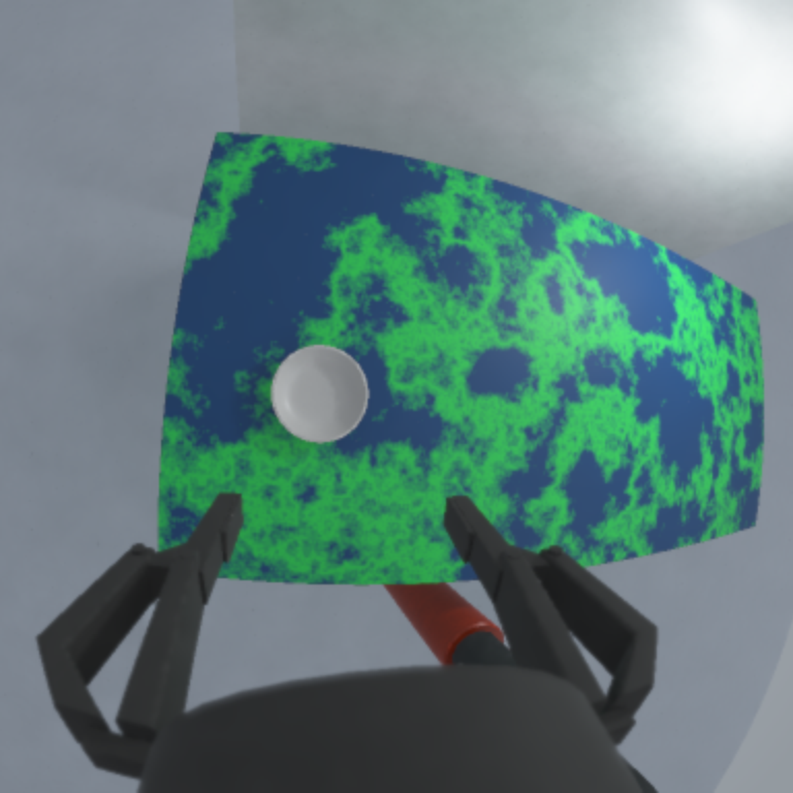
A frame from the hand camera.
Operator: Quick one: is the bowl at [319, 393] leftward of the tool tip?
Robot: yes
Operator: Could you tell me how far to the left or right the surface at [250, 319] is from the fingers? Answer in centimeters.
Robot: left: 9.0 centimeters
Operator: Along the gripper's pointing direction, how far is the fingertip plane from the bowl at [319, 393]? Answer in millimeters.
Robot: 305 millimeters
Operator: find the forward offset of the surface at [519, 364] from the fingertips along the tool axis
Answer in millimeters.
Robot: 350 millimeters
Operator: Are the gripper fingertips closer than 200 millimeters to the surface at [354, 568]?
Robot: no
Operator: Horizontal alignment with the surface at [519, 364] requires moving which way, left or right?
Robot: right
